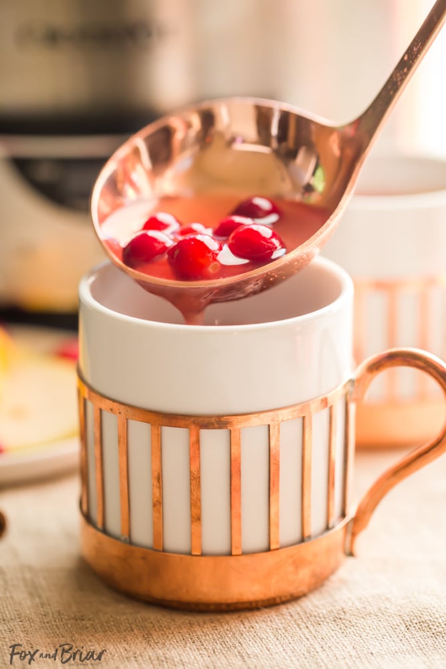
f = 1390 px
Using depth, how far is the copper base of mug located at [214, 572] from the cranberry located at [255, 243] (centimetres)? No need to be exact. Spell it out.
ten centimetres
How much does the vertical copper stripe located at [194, 490] measure along its longest side (centimetres)? No need to be exact. Spell it out.
four centimetres
From this vantage point, how far off is the cranberry located at [255, 243] (centimetres)? No need to be exact. Spell it out.
forty centimetres
